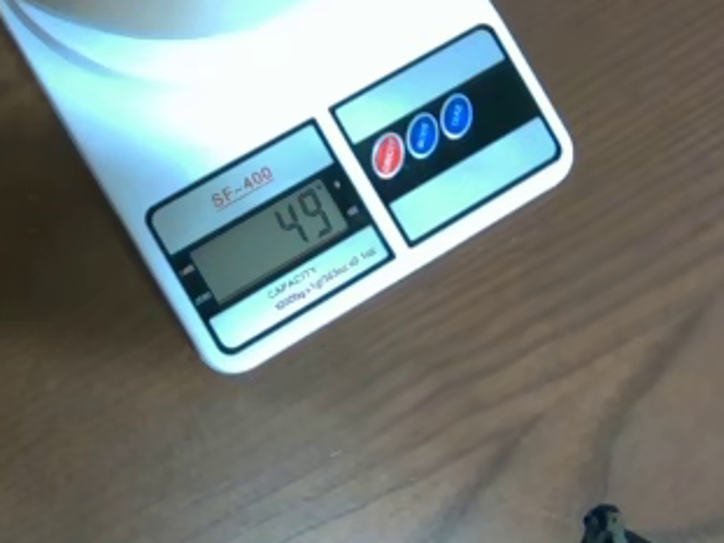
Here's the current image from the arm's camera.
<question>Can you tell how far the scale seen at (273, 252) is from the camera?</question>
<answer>251 millimetres</answer>
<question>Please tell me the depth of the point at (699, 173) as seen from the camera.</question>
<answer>314 millimetres</answer>
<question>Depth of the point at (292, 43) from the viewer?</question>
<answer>260 millimetres</answer>
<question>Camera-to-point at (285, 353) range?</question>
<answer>262 millimetres</answer>
